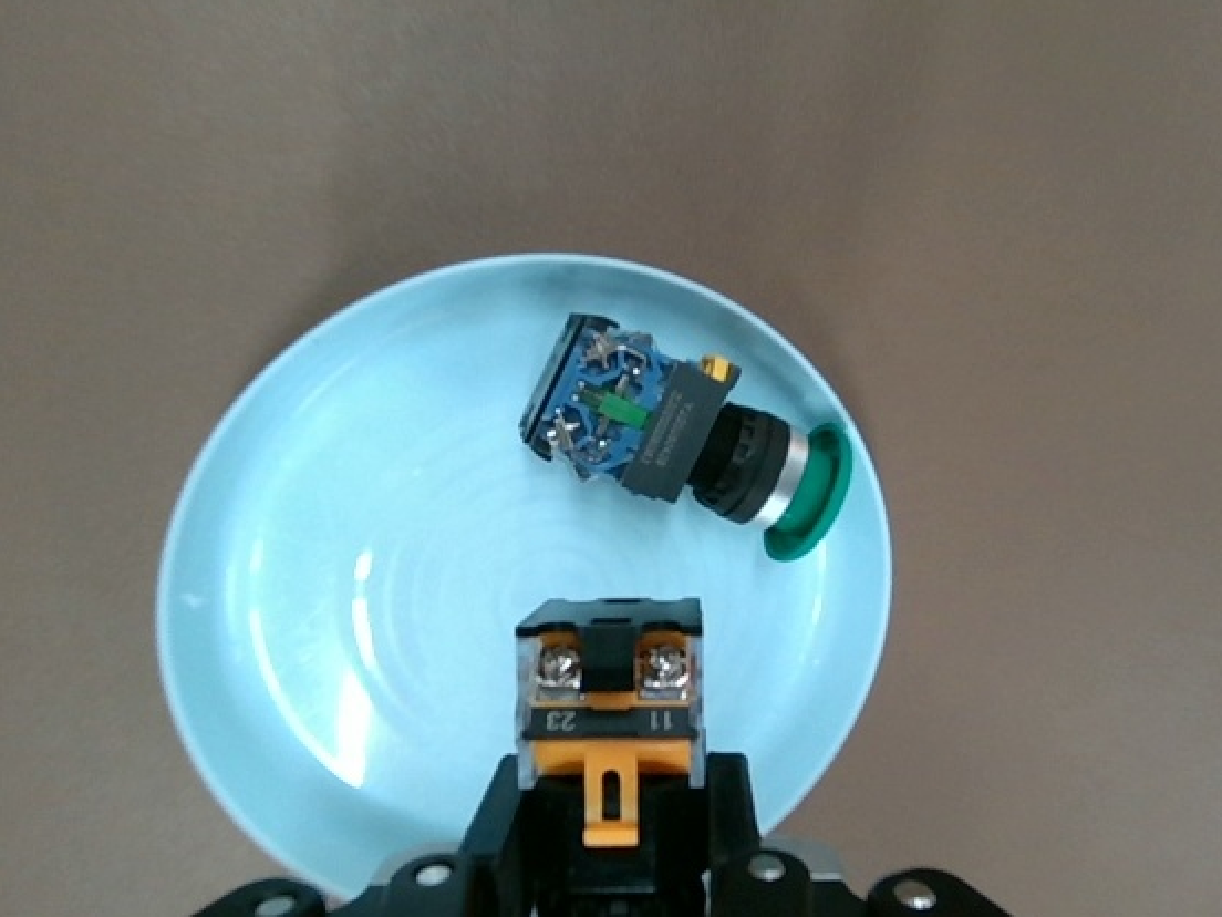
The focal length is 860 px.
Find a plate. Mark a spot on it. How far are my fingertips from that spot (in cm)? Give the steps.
Where the fingertips would meet: pixel (623, 803), depth ≈ 16.4 cm
Plate: pixel (368, 530), depth ≈ 21.9 cm
Forward = object depth - fingertip depth = 21.9 - 16.4 = 5.5 cm
Right of the fingertips ≈ -6.9 cm
Down from the fingertips ≈ -4.9 cm
Distance = √(forward² + right² + down²) = √(5.5² + (-6.9)² + (-4.9)²) = 10.1 cm
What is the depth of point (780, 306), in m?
0.233
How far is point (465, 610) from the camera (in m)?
0.230
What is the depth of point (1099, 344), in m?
0.259
